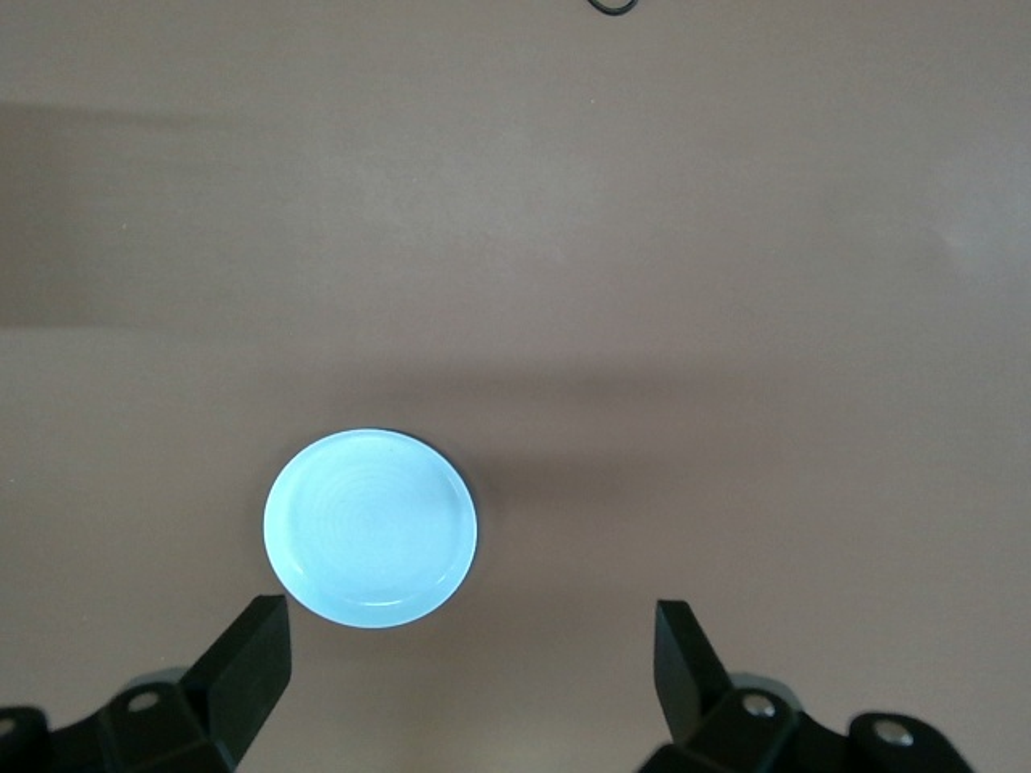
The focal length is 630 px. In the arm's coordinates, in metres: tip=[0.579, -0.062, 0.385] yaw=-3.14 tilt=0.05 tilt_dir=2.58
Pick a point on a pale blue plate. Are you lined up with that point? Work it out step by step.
Pale blue plate: pixel (371, 514)
Spot straight below the gripper: (483, 394)
Offset right in the picture ≈ -0.102 m
Offset up in the picture ≈ -0.108 m
Picture right, in the arm's axes = (cos(yaw), sin(yaw)) = (cos(-3.14), sin(-3.14)) = (-1.000, -0.002)
Picture up, in the arm's axes = (-sin(yaw), cos(yaw)) = (0.002, -1.000)
Move = offset right * picture right + offset up * picture up = -0.102 * (-1.000, -0.002) + (-0.108) * (0.002, -1.000) = (0.102, 0.108) m
Goal = tip + move = (0.579, -0.062) + (0.102, 0.108) = (0.681, 0.046) m
Distance to move = sqrt(0.102^2 + 0.108^2) = 0.149 m
Lined up (within 0.02 m)? 0.149 >= 0.02, so no
